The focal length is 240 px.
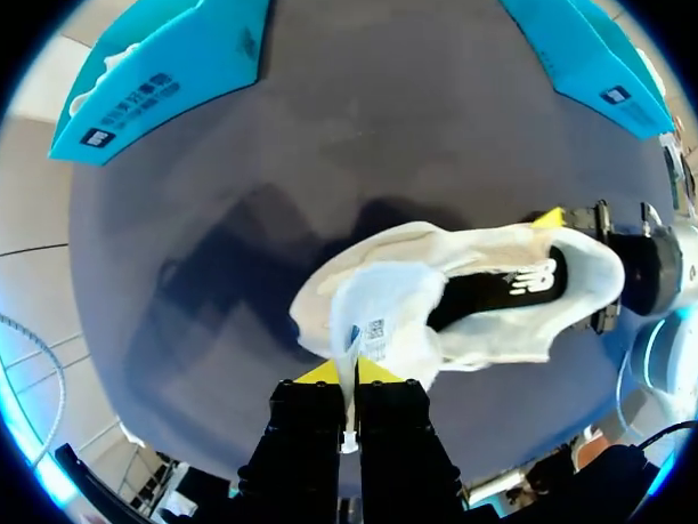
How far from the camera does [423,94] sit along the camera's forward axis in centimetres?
20.3

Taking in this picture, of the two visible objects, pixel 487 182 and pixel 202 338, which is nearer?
pixel 487 182

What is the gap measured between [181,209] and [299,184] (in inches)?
5.99

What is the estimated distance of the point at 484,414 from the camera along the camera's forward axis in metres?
0.235

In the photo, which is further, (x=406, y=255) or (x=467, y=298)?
(x=467, y=298)

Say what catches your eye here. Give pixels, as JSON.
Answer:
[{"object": "pinched tongue", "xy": [381, 316]}]

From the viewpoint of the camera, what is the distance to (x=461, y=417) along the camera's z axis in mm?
237

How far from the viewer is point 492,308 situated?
184 mm

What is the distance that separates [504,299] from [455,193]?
11.1 cm

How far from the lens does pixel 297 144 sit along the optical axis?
21.8 cm

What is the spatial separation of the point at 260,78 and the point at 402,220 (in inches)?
9.34

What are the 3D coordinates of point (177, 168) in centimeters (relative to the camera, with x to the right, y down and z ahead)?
(-21.4, -11.7, 22.9)

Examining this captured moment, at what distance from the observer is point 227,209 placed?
229 millimetres

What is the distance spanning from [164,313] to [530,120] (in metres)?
0.532

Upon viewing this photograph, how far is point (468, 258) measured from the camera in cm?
16.0

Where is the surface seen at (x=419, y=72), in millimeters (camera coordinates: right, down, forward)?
(77, -211, 199)

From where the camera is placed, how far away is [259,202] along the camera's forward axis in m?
0.226

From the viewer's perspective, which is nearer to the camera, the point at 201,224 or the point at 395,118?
the point at 395,118
